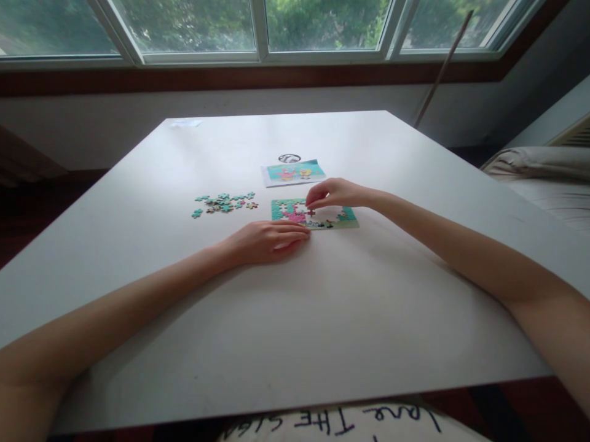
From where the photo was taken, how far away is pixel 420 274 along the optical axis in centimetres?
26.9

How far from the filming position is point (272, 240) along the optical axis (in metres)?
0.25

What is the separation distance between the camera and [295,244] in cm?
28.8

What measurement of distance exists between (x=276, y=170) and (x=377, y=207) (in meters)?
0.28

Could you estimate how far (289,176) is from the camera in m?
0.44

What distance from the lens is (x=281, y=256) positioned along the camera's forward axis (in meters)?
0.27

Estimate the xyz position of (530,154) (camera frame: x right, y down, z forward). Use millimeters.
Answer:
(1275, -482, 1030)

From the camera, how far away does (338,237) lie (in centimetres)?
31.5

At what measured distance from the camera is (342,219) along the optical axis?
0.35 metres

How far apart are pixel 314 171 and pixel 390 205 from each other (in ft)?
0.82

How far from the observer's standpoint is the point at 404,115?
1.38 metres

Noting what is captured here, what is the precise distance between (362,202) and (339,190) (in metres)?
0.04

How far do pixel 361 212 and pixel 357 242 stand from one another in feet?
0.28

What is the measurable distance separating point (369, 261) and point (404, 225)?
3.35 inches

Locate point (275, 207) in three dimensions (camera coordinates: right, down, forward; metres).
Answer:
(-0.038, -0.035, 0.367)

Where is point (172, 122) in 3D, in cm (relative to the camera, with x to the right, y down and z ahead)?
(-47.7, -51.5, 71.6)

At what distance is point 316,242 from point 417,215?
0.15 m

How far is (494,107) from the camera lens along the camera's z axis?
5.246 ft
